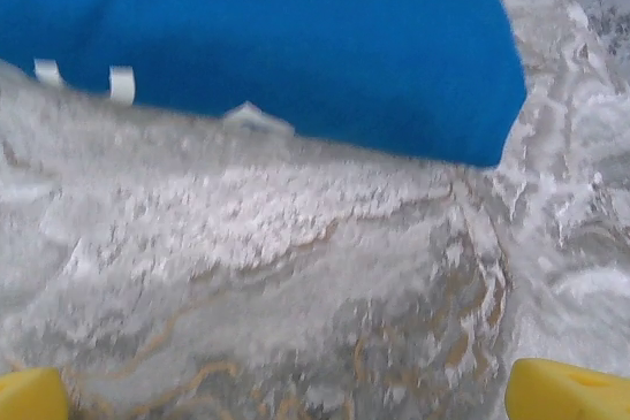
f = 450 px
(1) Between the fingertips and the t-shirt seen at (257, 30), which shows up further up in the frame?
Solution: the t-shirt seen at (257, 30)
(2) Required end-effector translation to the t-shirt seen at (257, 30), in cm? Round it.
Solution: left: 1 centimeter, up: 6 centimeters, forward: 7 centimeters
